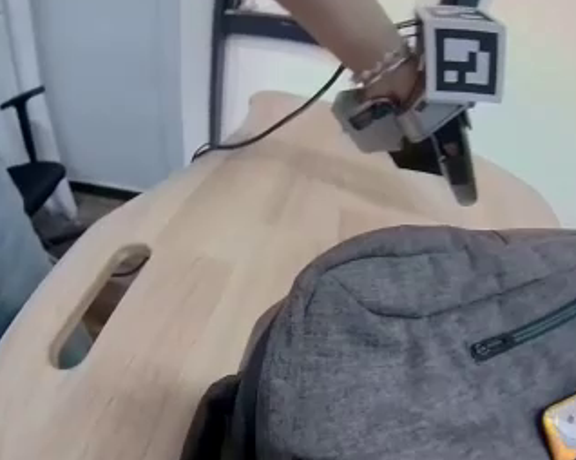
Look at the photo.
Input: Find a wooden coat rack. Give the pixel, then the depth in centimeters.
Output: I can't answer that: there isn't a wooden coat rack in the photo.
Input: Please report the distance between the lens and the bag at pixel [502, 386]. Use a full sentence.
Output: Along the camera's viewing axis, the bag at pixel [502, 386] is 13.6 centimeters out.
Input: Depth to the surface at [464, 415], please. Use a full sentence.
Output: The estimated depth of the surface at [464, 415] from the camera is 12.2 centimeters.
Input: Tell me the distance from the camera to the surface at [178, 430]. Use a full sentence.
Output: Relative to the camera, the surface at [178, 430] sits at a depth of 11.2 centimeters.
